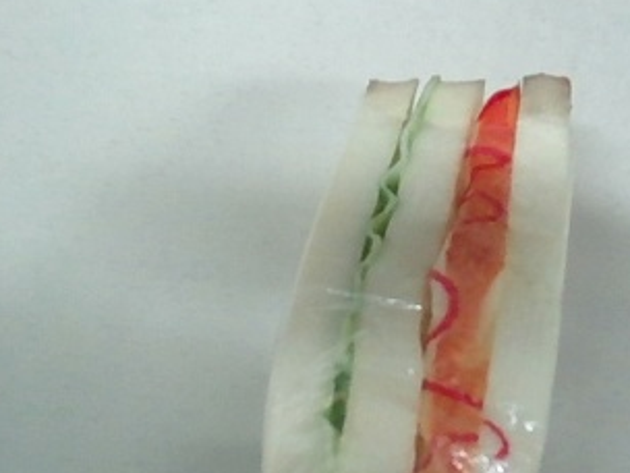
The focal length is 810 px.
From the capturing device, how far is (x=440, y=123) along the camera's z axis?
0.18 metres

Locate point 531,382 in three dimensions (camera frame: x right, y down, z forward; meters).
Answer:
(0.036, 0.025, 0.131)

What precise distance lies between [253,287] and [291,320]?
10.8 cm

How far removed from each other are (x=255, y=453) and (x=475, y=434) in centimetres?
14.9

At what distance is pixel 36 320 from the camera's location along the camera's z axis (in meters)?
0.26

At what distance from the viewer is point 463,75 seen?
9.08 inches

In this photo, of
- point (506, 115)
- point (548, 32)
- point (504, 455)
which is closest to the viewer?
point (504, 455)

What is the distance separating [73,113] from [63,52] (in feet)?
0.05

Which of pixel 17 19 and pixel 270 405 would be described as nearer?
pixel 270 405

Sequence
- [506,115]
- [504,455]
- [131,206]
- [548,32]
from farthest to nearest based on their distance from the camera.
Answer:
[131,206] → [548,32] → [506,115] → [504,455]

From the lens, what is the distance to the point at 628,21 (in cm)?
22.3

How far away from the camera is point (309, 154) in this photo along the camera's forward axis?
24.0 centimetres

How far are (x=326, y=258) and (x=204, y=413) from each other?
0.13 m

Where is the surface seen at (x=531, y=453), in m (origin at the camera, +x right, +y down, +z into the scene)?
(0.035, 0.035, 0.125)

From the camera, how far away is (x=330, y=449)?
0.13 m

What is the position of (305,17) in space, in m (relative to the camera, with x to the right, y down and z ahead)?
(-0.001, -0.059, 0.232)

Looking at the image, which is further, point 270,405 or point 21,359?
point 21,359

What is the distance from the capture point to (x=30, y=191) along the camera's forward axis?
0.25 meters

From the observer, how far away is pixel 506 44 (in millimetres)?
228

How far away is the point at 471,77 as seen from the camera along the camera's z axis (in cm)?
23.0

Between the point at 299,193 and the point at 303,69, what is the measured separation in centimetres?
3.5

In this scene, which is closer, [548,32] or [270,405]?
[270,405]
